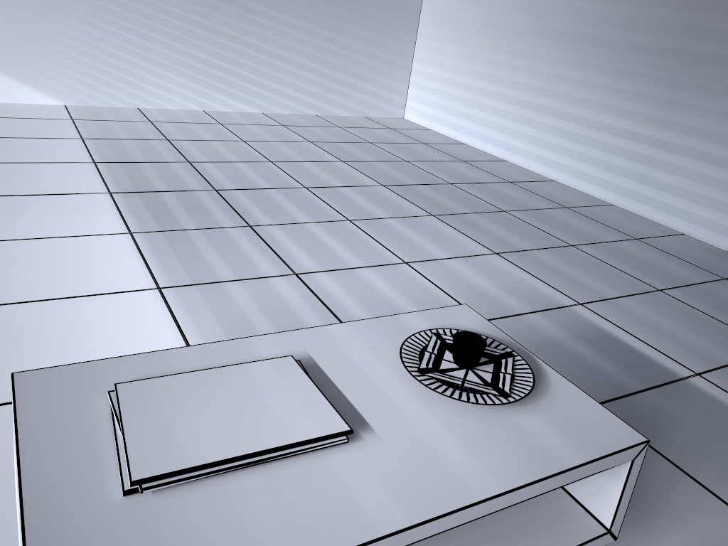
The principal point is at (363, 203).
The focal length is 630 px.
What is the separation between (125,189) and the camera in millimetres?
3595

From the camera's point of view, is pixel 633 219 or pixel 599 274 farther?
pixel 633 219

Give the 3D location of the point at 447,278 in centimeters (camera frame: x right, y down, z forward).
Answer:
(40, 36, 303)

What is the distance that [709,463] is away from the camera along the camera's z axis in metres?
1.95

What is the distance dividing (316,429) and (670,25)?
421 cm

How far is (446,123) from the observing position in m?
6.56

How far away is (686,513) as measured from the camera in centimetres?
173

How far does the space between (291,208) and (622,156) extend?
8.64 feet

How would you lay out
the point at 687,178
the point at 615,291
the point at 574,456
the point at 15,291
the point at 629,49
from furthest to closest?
the point at 629,49 > the point at 687,178 > the point at 615,291 > the point at 15,291 > the point at 574,456

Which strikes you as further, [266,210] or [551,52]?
[551,52]

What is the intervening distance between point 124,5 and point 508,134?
11.7ft

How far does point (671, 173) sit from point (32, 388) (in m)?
4.27

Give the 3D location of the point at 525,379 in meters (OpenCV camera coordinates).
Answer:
(0.38, 0.42, 1.49)

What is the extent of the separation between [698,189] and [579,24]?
64.9 inches

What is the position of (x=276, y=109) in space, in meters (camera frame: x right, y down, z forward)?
(-0.89, -0.96, 6.41)

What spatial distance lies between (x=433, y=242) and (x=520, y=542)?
7.17ft

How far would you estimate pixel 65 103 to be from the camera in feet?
17.8

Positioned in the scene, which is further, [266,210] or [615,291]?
[266,210]

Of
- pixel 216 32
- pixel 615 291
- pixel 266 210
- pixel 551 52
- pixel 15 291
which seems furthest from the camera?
pixel 216 32

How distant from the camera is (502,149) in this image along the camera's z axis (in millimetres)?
5841

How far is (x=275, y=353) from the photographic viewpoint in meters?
1.49

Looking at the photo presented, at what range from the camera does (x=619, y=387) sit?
2.31 m

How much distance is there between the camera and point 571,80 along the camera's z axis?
5.12m
